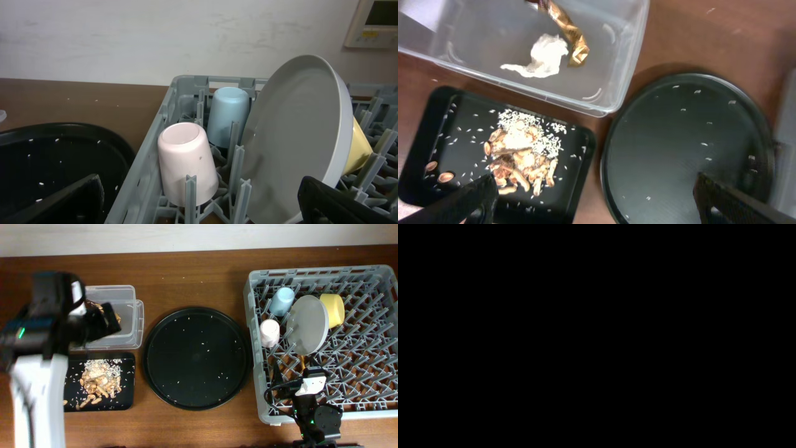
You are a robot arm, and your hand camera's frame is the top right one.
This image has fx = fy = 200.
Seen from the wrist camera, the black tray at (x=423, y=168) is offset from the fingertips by 11.4 in left.
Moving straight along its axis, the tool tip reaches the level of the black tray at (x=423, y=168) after 7.4 in.
